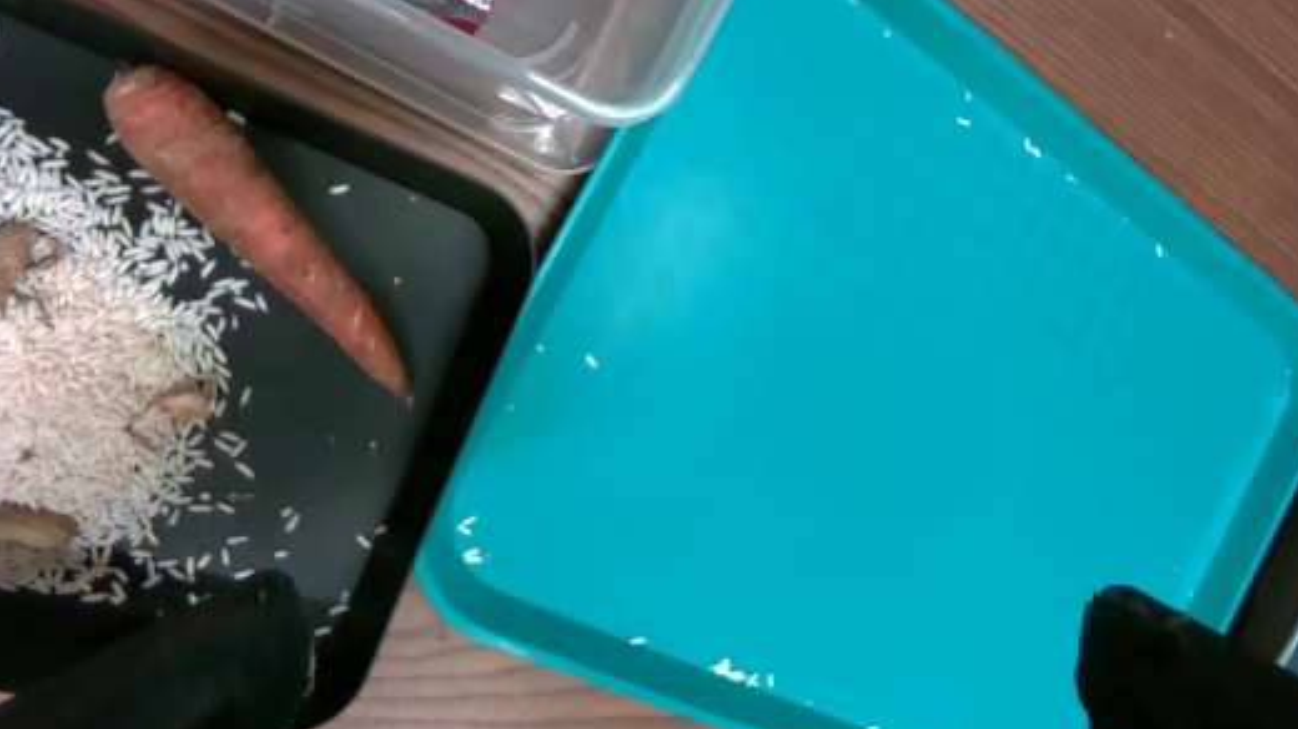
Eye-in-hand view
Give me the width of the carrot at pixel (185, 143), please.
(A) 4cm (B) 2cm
B
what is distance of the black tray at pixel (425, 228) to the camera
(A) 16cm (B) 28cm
B
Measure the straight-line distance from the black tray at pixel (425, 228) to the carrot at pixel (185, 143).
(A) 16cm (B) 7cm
B
